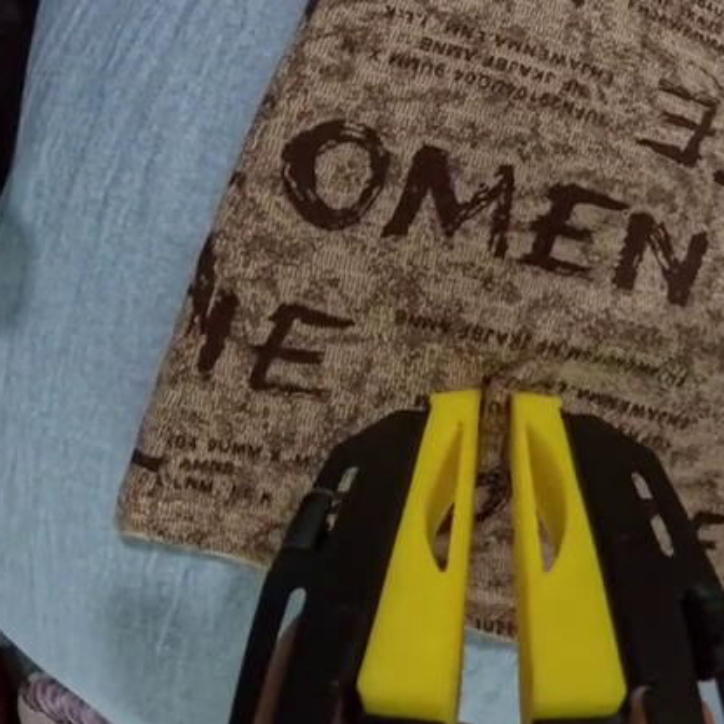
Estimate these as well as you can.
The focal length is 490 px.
[request] The spot at pixel 459,320 is how far from the camera? Use centimetres. Reply in plain English.
[reply] The spot at pixel 459,320 sits about 17.1 cm away.
[request] What is the depth value of the spot at pixel 435,232? Use centimetres. Reply in plain English.
[reply] 16.7 cm.
[request] Range to the spot at pixel 382,365? Use centimetres. Reply in plain English.
[reply] It's 17.4 cm away.
[request] What distance separates the spot at pixel 461,102 from the camera? Use centimetres. Reply in plain English.
[reply] It's about 16.0 cm away.
